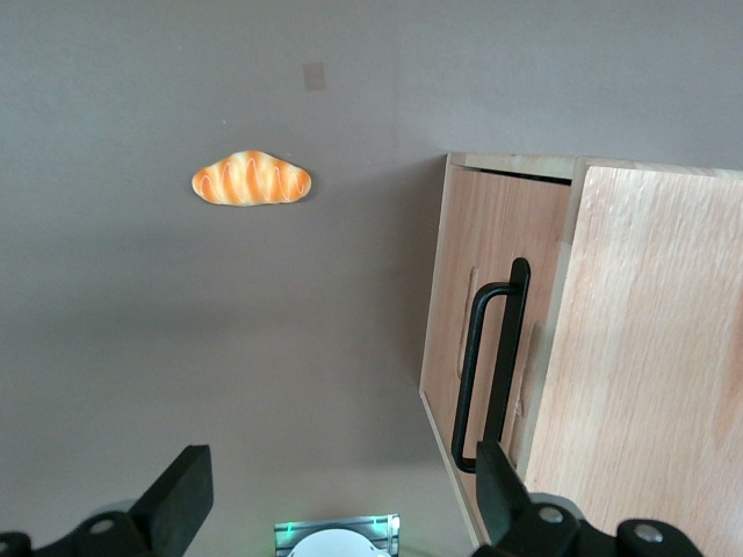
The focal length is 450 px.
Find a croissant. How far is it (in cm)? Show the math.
Position in the image: (252, 179)
Edges: (191, 182), (308, 174)
Size in pixels = √((308 − 191)² + (182 − 174)²) = 117 px
Real size ≈ 13.5 cm
Distance = focal length × real size / size in pixels = 450 × 13.5 / 117 = 51.9 cm
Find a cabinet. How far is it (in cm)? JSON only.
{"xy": [650, 384], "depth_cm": 29.8}
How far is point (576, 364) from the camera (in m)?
0.29
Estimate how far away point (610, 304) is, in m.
0.28
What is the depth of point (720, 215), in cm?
26.8
